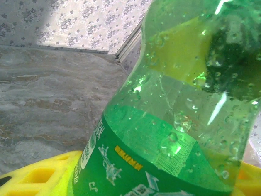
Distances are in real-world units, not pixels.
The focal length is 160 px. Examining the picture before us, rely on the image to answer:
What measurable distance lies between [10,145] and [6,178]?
0.344m

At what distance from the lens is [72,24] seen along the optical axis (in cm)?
57.6

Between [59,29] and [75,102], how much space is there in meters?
0.265

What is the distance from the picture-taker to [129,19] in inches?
28.79

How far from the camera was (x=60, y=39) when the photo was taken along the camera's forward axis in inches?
23.55

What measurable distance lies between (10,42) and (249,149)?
0.915 meters

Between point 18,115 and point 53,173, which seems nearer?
point 53,173

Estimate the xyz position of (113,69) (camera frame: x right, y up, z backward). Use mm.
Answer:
(-81, 132, -757)

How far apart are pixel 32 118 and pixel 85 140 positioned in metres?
0.143

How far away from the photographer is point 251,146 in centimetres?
60.8

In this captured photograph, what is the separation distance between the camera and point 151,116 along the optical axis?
6.0 centimetres

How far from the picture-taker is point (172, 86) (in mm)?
65

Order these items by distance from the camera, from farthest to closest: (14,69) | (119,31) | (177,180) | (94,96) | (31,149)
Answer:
(119,31)
(94,96)
(14,69)
(31,149)
(177,180)

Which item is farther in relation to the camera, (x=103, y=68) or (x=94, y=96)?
(x=103, y=68)

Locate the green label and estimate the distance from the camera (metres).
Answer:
[134, 165], 0.054 metres

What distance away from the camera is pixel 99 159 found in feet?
0.203

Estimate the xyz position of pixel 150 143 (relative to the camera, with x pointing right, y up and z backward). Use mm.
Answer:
(7, -15, -55)

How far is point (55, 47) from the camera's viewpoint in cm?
60.8
